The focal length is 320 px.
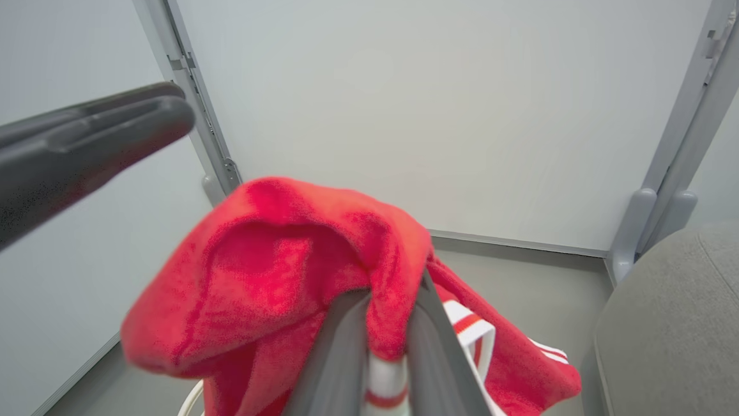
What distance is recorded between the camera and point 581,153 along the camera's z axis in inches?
22.51

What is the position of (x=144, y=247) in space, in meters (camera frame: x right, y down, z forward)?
(-0.459, 0.081, 0.634)

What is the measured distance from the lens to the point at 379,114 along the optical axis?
0.663m

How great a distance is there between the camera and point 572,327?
1.958 ft

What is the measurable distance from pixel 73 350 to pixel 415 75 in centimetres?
79.0

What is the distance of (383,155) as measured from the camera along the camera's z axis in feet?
2.333

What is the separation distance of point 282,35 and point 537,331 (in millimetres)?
778

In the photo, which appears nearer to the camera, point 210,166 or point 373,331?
point 373,331

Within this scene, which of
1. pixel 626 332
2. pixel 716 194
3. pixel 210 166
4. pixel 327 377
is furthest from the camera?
pixel 210 166

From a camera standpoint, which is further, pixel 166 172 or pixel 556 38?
pixel 166 172

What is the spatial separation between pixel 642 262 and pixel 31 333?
89.8 cm

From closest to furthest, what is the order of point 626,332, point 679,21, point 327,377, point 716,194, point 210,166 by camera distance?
1. point 327,377
2. point 626,332
3. point 679,21
4. point 716,194
5. point 210,166

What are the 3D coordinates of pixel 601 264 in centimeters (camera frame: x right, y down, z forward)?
(55.1, 13.4, 72.3)

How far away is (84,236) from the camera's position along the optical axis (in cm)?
53.3

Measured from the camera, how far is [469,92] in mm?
583

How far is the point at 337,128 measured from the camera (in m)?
0.712

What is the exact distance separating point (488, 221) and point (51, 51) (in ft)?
2.757

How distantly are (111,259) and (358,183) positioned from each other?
52.0 cm

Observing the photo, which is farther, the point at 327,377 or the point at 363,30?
the point at 363,30

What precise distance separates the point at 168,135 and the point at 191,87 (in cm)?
74.5

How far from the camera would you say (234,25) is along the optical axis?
0.658m

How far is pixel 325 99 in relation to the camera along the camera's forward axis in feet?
2.243

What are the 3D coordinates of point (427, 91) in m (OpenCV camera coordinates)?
(0.112, -0.225, 0.605)
